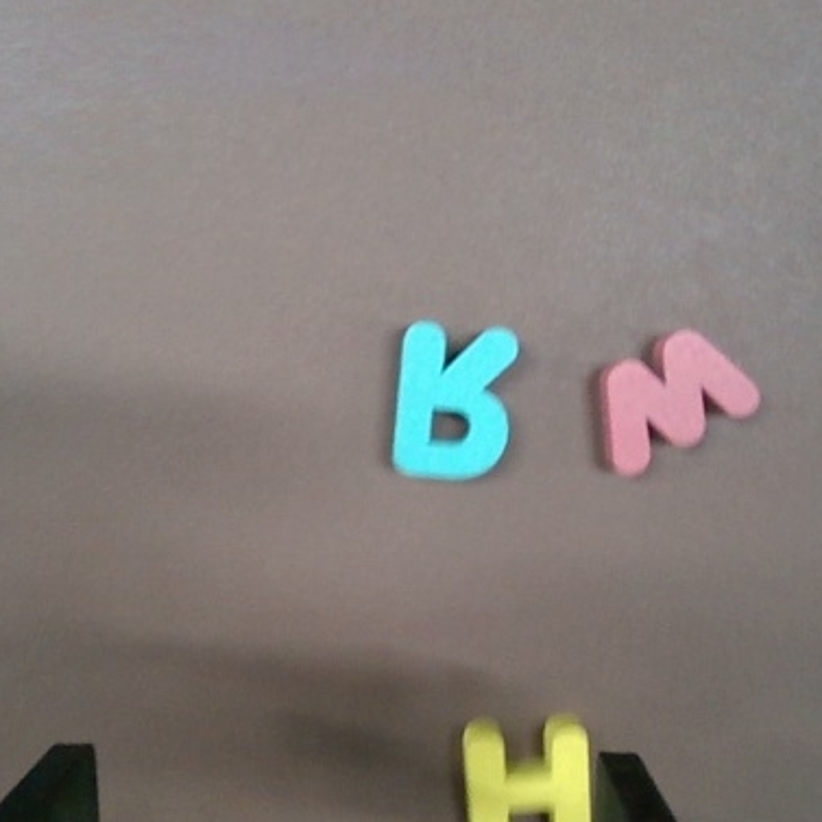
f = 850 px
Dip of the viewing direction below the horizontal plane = 85 deg
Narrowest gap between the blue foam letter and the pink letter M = 0.02 m
